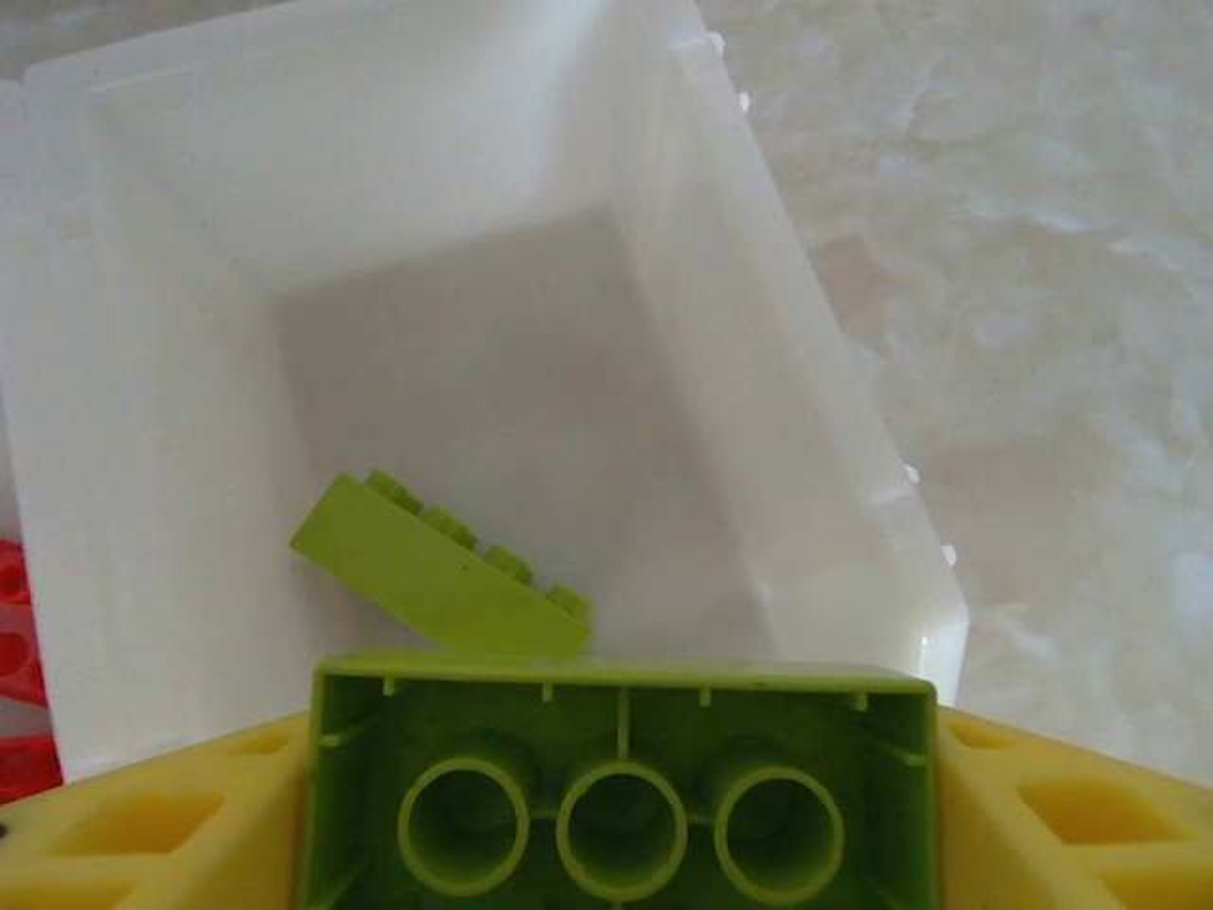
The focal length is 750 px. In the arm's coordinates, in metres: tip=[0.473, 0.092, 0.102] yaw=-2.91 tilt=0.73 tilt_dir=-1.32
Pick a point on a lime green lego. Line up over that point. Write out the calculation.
Lime green lego: at (620, 768)
Going straight down, the gripper lands at: (611, 744)
Error right in the image ≈ 0.002 m
Error up in the image ≈ 0.000 m
Image right, in the arm's axes = (cos(yaw), sin(yaw)) = (cos(-2.91), sin(-2.91)) = (-0.973, -0.230)
Image up, in the arm's axes = (-sin(yaw), cos(yaw)) = (0.230, -0.973)
Move = error right × image right + error up × image up = 0.002 × (-0.973, -0.230) + 0.000 × (0.230, -0.973) = (-0.002, 0.000) m
Target = tip + move = (0.473, 0.092) + (-0.002, 0.000) = (0.471, 0.092) m
Length of the move = √((-0.002)² + 0.000²) = 0.002 m
Already lined up (within 0.02 m)? 0.002 < 0.02, so yes
